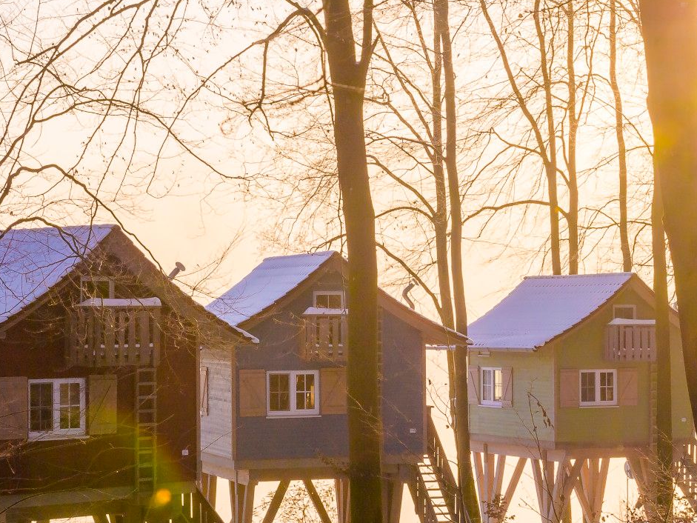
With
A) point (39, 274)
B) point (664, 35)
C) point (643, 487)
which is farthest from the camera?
point (643, 487)

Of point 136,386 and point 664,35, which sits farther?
point 136,386

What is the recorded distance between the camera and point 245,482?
1090 inches

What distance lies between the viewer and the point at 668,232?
8.02 m

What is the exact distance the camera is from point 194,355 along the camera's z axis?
23.0m

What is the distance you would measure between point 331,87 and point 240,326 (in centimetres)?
1414

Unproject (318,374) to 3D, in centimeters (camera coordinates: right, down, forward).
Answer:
(-69, 259, 2790)

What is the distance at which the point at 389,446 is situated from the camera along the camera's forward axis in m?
28.7

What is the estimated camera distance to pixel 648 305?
3036 centimetres

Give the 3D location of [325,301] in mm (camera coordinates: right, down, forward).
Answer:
(-513, 921, 27749)

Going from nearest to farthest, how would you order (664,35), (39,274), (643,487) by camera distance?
(664,35) → (39,274) → (643,487)

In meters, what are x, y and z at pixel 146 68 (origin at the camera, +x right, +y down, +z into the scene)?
(-1.78, -1.70, 10.95)

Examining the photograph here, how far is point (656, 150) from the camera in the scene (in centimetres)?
792

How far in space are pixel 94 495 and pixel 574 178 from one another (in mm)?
13498

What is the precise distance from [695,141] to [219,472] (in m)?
22.0

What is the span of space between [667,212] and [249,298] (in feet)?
66.5

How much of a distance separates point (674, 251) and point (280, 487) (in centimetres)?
2204

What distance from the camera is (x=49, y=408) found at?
20.8 metres

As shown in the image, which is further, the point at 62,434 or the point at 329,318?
the point at 329,318

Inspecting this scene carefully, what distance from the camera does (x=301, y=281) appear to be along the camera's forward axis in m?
27.2

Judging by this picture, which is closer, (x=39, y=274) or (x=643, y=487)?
(x=39, y=274)

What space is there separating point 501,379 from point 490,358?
2.22 ft

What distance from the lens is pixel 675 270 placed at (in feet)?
25.9
